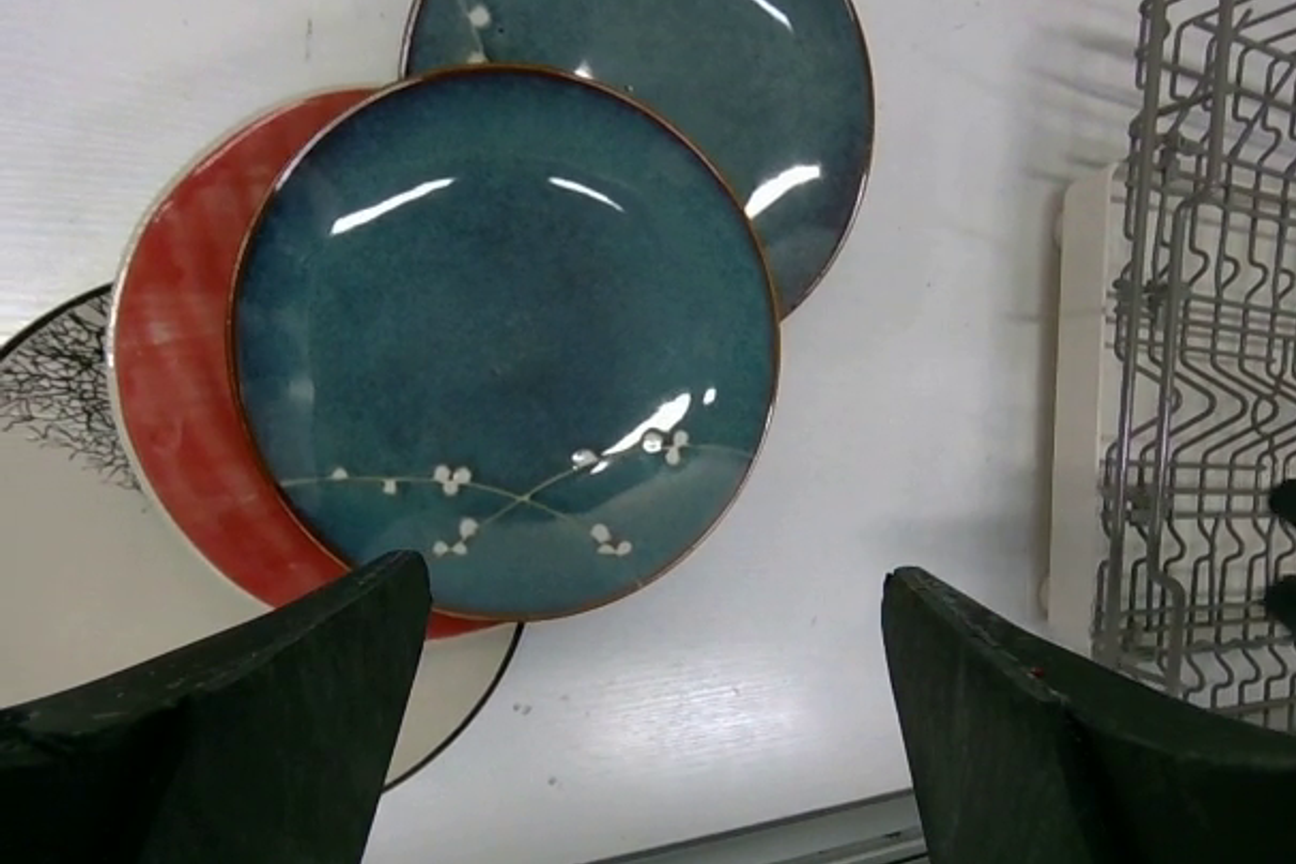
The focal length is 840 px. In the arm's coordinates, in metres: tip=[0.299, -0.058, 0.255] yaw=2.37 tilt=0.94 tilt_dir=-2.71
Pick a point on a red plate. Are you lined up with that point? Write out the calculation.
Red plate: pixel (193, 454)
Spot straight below the gripper: (445, 508)
Offset right in the image ≈ -0.090 m
Offset up in the image ≈ 0.021 m
Image right, in the arm's axes = (cos(yaw), sin(yaw)) = (cos(2.37), sin(2.37)) = (-0.717, 0.697)
Image up, in the arm's axes = (-sin(yaw), cos(yaw)) = (-0.697, -0.717)
Move = offset right * image right + offset up * image up = -0.090 * (-0.717, 0.697) + 0.021 * (-0.697, -0.717) = (0.050, -0.078) m
Goal = tip + move = (0.299, -0.058) + (0.050, -0.078) = (0.349, -0.136) m
Distance to move = sqrt(0.050^2 + (-0.078)^2) = 0.093 m
Lined up (within 0.02 m)? 0.093 >= 0.02, so no
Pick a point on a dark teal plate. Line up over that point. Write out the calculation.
Dark teal plate: pixel (505, 330)
Spot straight below the gripper: (445, 508)
Offset right in the image ≈ 0.023 m
Offset up in the image ≈ 0.073 m
Image right, in the arm's axes = (cos(yaw), sin(yaw)) = (cos(2.37), sin(2.37)) = (-0.717, 0.697)
Image up, in the arm's axes = (-sin(yaw), cos(yaw)) = (-0.697, -0.717)
Move = offset right * image right + offset up * image up = 0.023 * (-0.717, 0.697) + 0.073 * (-0.697, -0.717) = (-0.067, -0.036) m
Goal = tip + move = (0.299, -0.058) + (-0.067, -0.036) = (0.232, -0.094) m
Distance to move = sqrt((-0.067)^2 + (-0.036)^2) = 0.076 m
Lined up before moving (within 0.02 m)? 0.076 >= 0.02, so no
